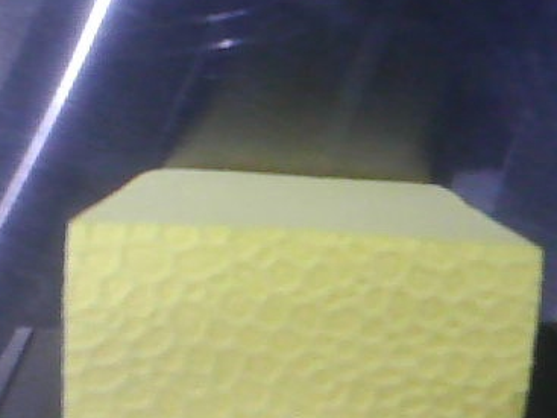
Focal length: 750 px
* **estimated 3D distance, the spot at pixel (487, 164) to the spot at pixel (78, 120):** 8.6 centimeters.
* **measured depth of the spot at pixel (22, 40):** 15.4 centimeters.
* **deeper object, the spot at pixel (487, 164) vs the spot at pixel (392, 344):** The spot at pixel (487, 164).
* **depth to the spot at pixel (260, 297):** 8.4 centimeters.
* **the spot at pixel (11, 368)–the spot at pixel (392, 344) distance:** 4.5 centimeters.
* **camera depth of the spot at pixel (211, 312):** 8.3 centimeters.
